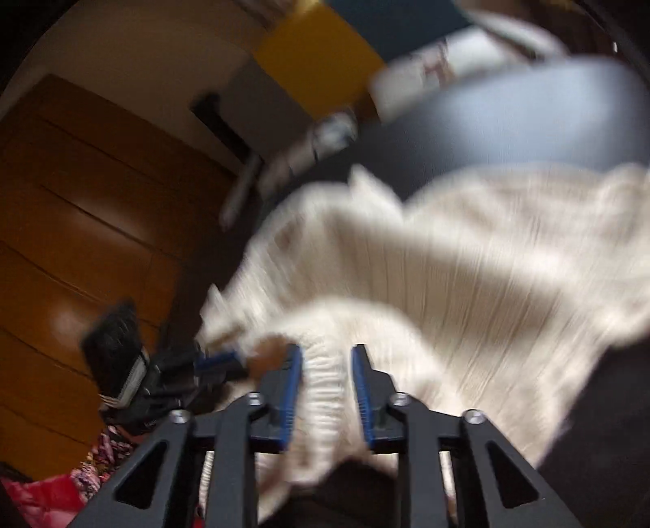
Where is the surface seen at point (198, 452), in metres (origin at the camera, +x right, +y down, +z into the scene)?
(-0.044, 0.060, 0.063)

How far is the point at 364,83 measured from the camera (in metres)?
0.68

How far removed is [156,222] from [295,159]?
1.01 m

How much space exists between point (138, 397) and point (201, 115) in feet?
4.58

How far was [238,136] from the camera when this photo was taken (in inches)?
42.71

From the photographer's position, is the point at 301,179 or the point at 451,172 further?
the point at 301,179

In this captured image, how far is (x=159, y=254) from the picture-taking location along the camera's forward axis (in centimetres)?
122.3

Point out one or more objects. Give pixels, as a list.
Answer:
- wooden wardrobe [81,227]
- sweater [467,276]

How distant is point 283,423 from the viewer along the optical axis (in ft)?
0.24

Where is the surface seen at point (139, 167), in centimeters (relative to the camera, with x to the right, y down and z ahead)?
(-118.9, -72.2, 114.1)

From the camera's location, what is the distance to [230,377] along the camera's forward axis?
207 mm

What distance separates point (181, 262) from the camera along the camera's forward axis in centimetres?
132.3

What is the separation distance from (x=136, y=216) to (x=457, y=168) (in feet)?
5.17

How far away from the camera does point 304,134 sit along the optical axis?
92.1 centimetres

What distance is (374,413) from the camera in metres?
0.08

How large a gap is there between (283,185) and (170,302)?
1.10m

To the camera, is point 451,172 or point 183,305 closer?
point 451,172

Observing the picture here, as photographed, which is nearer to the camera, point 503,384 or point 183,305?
point 503,384
